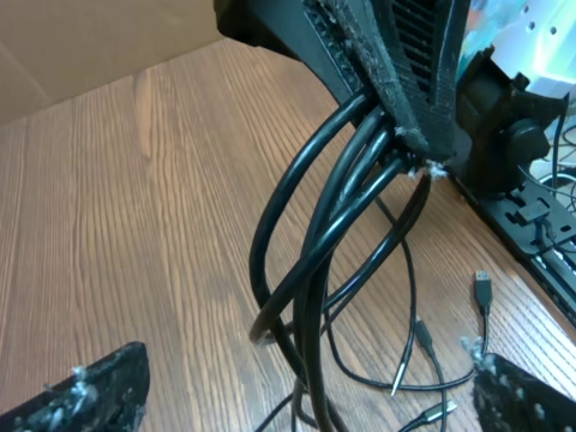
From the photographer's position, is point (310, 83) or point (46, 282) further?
point (310, 83)

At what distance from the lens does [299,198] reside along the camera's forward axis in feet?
1.655

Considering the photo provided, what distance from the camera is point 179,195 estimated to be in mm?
558

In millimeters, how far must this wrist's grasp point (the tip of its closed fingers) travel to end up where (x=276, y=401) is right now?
314

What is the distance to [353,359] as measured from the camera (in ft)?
1.243

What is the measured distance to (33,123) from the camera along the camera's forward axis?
2.441 feet

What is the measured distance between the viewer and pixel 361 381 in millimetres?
363

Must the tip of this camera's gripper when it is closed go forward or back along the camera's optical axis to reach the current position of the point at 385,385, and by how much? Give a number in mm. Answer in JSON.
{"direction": "forward", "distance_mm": 262}

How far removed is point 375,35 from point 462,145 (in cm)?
40.4

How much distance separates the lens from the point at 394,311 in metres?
0.395

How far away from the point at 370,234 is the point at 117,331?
31.1 cm

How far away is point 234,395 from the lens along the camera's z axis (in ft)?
1.267

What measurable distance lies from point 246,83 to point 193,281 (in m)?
0.364

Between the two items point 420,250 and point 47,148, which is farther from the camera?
point 47,148

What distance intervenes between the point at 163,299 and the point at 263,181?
0.195 m

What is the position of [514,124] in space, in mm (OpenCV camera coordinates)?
(189, -77, 312)

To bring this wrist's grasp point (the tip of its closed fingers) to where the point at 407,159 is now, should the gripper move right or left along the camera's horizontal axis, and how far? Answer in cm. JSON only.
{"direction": "right", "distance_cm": 2.6}

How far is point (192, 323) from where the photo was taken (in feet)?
1.449

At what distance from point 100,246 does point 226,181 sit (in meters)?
0.187

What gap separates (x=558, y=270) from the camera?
35.9 centimetres

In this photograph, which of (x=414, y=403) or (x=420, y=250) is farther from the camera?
(x=420, y=250)

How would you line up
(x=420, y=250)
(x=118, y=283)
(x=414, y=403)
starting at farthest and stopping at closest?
1. (x=118, y=283)
2. (x=420, y=250)
3. (x=414, y=403)

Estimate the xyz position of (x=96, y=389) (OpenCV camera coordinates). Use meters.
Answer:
(-0.034, 0.030, 0.071)

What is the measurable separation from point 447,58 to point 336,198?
59mm

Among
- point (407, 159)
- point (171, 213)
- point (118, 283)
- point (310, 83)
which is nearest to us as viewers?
point (407, 159)

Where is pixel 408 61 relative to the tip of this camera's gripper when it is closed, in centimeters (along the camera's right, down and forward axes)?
(2.7, -7.6, 0.9)

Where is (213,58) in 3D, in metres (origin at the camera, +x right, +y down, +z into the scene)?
(-0.139, -0.295, 0.738)
